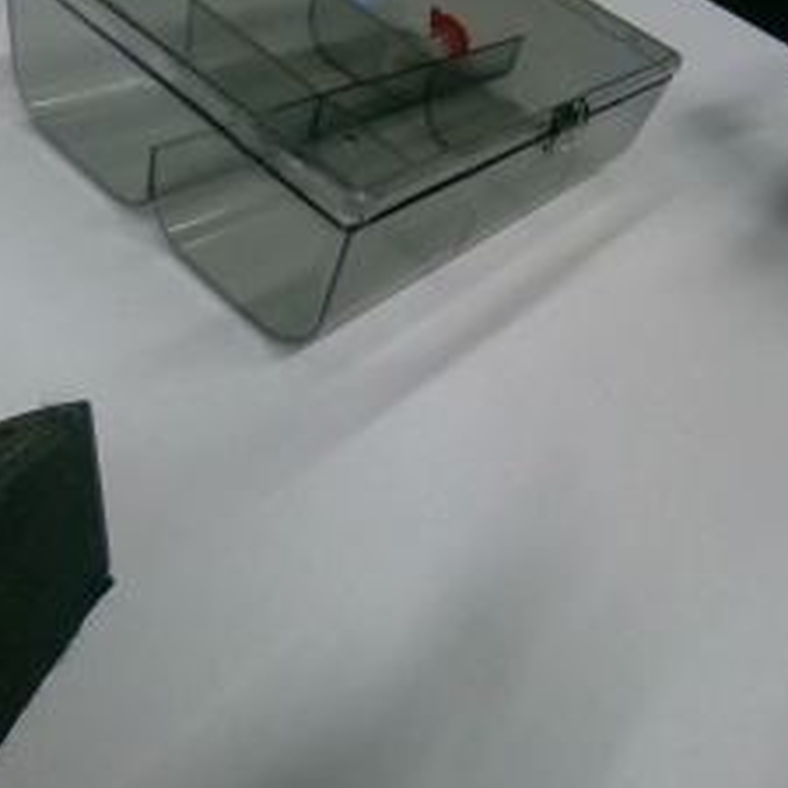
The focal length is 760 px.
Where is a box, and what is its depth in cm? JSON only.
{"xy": [341, 106], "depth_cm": 24.3}
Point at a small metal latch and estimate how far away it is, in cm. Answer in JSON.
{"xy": [569, 117], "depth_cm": 22.8}
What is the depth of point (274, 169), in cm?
16.6
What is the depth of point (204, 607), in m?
0.15
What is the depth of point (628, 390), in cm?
22.8
